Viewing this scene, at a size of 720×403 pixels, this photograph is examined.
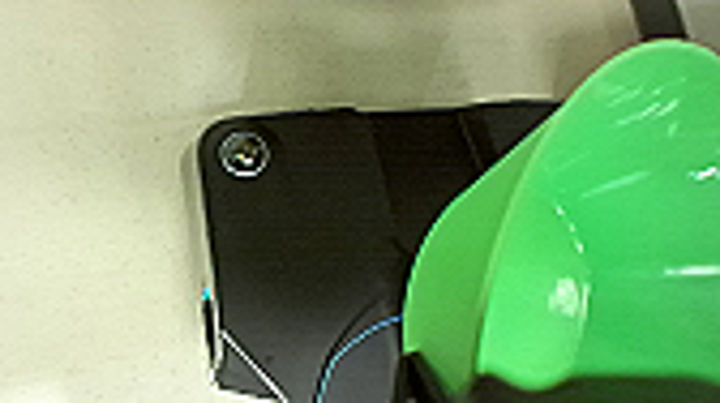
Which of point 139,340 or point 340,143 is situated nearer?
point 340,143

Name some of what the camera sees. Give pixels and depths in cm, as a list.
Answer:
- green bowl (580, 237): 18.9 cm

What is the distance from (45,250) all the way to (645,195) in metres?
0.808

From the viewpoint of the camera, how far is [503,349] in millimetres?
171

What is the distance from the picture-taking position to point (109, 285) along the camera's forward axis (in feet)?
2.160

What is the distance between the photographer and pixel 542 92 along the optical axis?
1036 mm

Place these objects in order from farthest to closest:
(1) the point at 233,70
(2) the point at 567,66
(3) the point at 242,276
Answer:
(2) the point at 567,66 > (1) the point at 233,70 > (3) the point at 242,276

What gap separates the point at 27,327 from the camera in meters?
0.617

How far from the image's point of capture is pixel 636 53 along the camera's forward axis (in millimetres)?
130

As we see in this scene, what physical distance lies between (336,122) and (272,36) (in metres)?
0.417

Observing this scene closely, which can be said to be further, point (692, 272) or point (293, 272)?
point (293, 272)

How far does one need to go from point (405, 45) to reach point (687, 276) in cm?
84.7

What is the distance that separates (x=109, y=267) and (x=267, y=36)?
1.754 feet

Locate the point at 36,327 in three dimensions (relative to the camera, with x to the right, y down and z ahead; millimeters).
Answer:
(-516, 202, 620)

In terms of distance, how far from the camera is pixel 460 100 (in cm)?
94.5

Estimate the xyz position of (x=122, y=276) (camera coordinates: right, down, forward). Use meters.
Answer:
(-0.407, 0.129, 0.666)

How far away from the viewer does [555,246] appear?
0.610ft

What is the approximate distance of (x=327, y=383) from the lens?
0.413 metres
